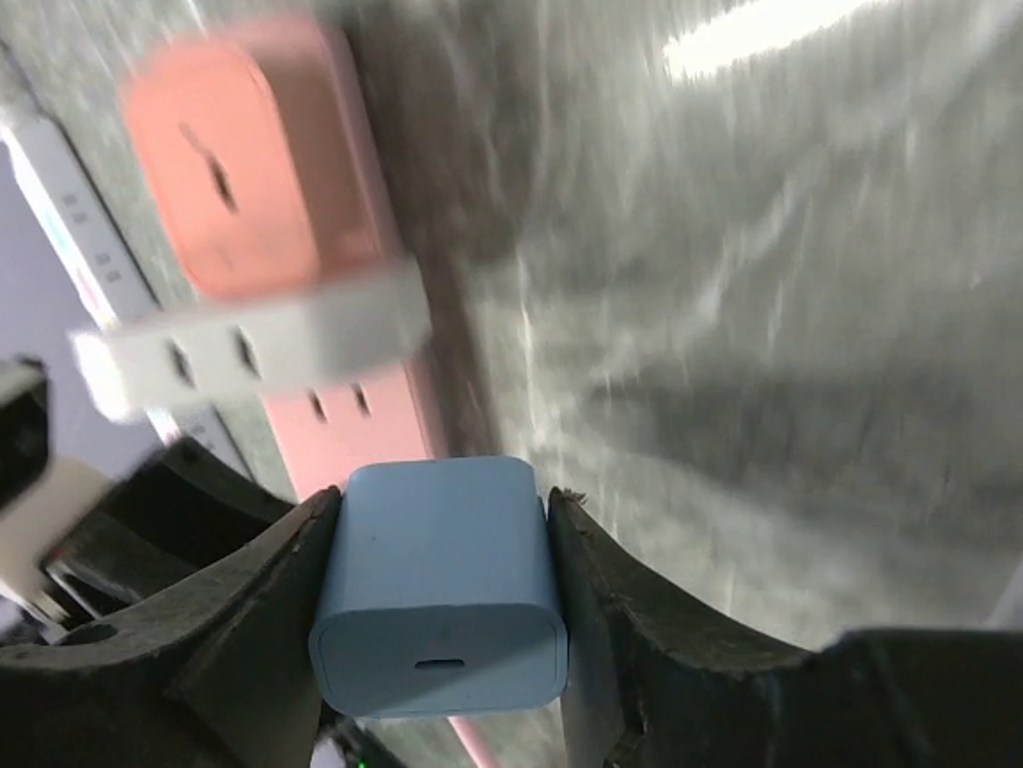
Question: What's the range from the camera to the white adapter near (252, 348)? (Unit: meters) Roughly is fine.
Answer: 0.13 m

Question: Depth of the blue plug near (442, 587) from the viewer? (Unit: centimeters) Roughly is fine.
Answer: 11 cm

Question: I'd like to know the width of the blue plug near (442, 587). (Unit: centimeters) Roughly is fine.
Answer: 4 cm

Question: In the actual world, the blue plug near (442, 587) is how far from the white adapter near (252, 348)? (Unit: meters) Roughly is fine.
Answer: 0.06 m

